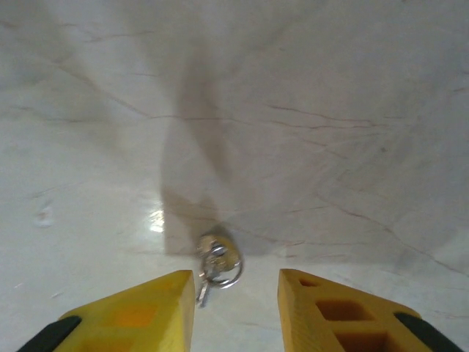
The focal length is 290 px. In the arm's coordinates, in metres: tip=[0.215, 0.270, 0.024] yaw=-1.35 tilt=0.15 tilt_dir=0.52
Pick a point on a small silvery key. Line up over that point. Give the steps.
Small silvery key: at (218, 252)
Where the gripper would land: (236, 265)
Error right in the picture ≈ -0.007 m
Error up in the picture ≈ 0.006 m
Picture right, in the arm's axes = (cos(yaw), sin(yaw)) = (cos(-1.35), sin(-1.35)) = (0.219, -0.976)
Picture up, in the arm's axes = (-sin(yaw), cos(yaw)) = (0.976, 0.219)
Move = error right × picture right + error up × picture up = -0.007 × (0.219, -0.976) + 0.006 × (0.976, 0.219) = (0.004, 0.008) m
New position = tip + move = (0.215, 0.270) + (0.004, 0.008) = (0.219, 0.278) m
Distance to move = √(0.004² + 0.008²) = 0.009 m
Already lined up (within 0.02 m)? 0.009 < 0.02, so yes
